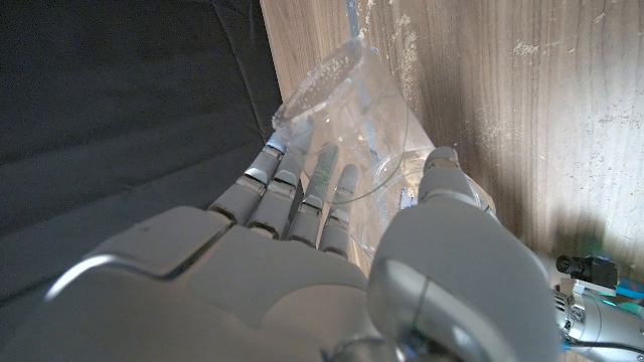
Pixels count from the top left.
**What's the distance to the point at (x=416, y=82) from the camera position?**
Looks like 341 millimeters.

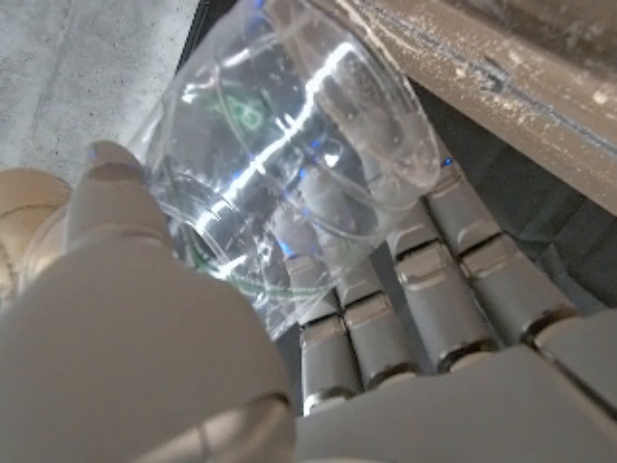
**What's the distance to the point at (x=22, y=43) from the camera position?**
Looks like 791 millimeters.

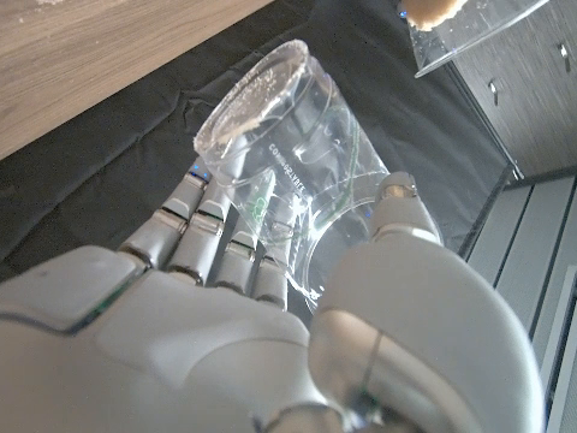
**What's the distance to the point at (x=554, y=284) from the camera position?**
Looks like 1569 millimeters.

